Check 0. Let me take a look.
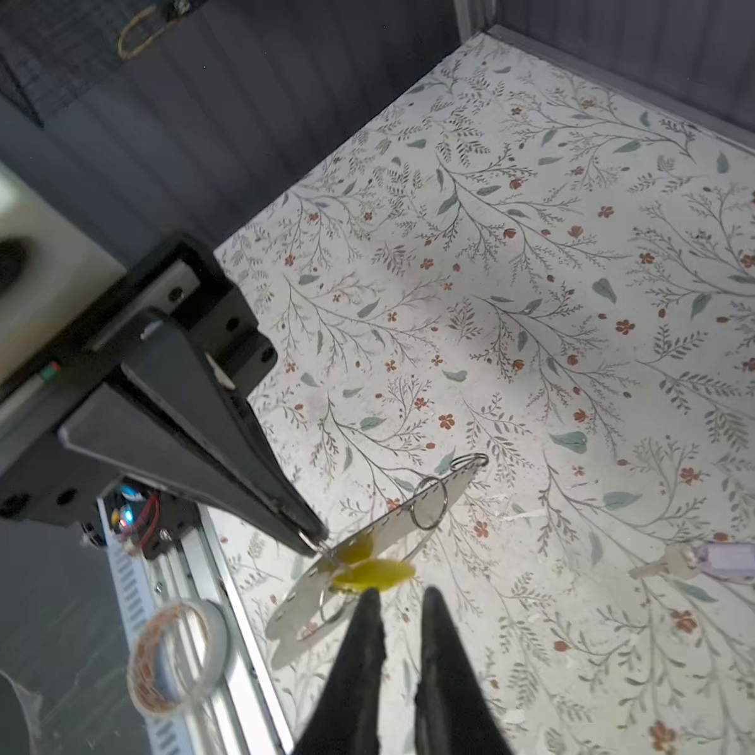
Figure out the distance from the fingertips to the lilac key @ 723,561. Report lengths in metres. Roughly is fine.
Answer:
0.35m
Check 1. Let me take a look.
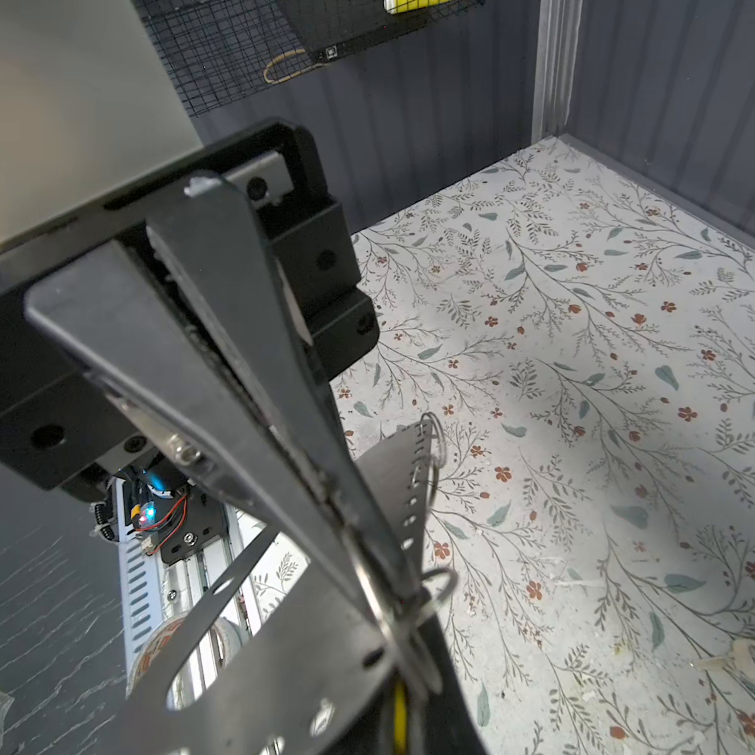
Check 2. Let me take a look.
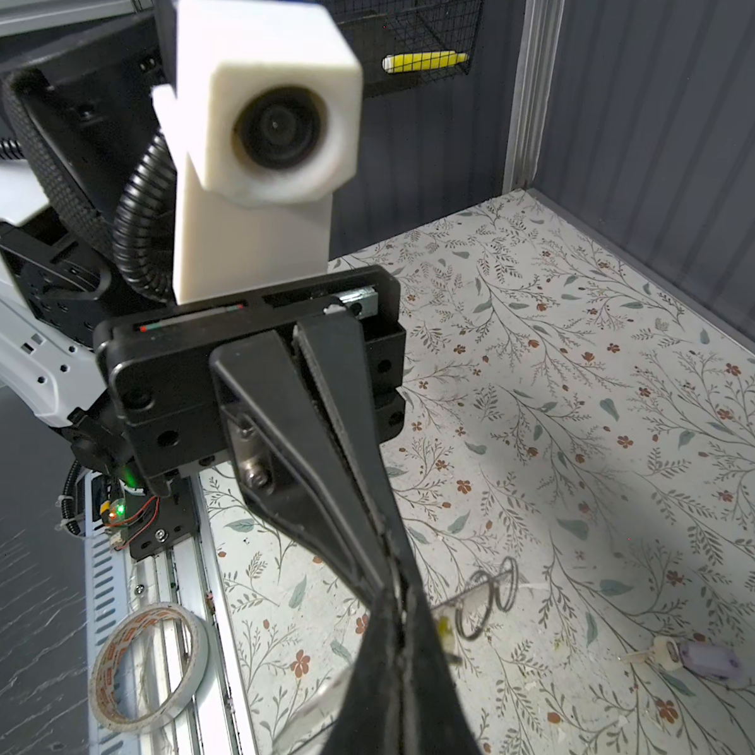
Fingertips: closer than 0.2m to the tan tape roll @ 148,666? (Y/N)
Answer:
N
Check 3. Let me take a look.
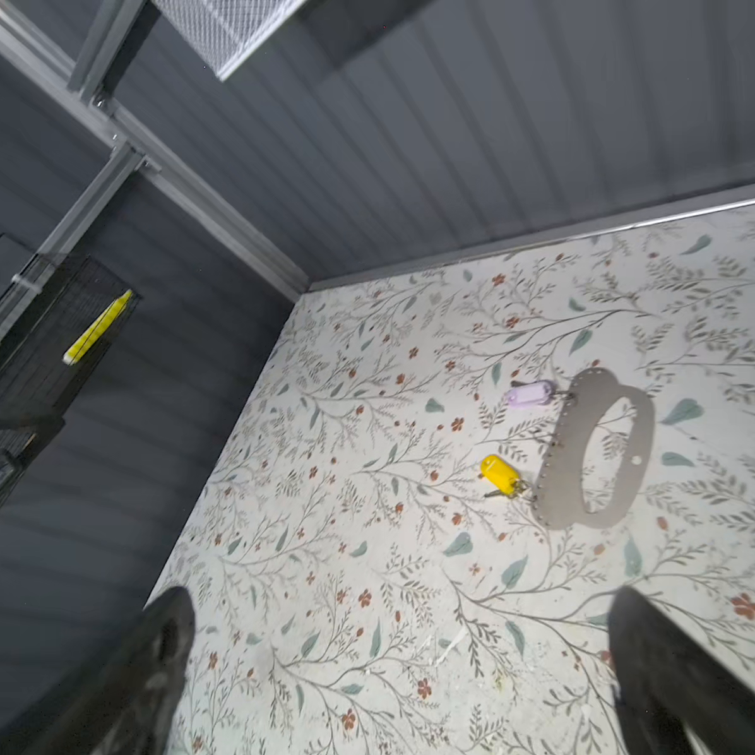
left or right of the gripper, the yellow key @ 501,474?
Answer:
right
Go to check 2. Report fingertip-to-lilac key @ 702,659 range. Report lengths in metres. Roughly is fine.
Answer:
0.42m
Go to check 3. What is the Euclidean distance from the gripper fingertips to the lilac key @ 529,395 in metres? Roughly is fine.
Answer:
0.37m
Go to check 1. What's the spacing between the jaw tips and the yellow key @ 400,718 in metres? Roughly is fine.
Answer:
0.04m
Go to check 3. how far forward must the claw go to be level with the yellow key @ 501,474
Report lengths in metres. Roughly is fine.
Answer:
0.27m
